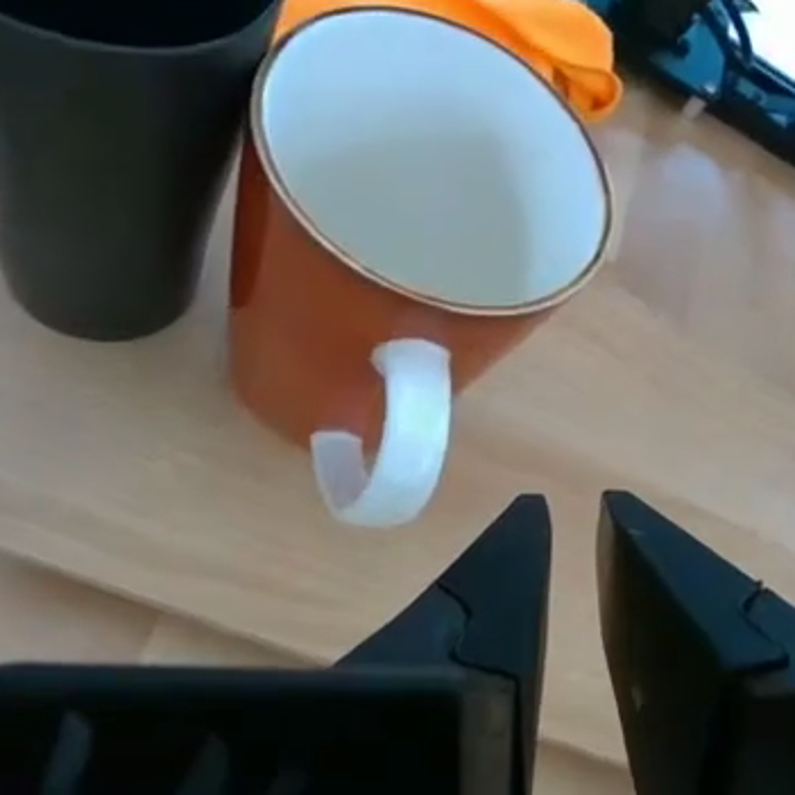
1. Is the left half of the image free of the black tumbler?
No
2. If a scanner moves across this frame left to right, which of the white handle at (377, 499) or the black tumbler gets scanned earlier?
The black tumbler
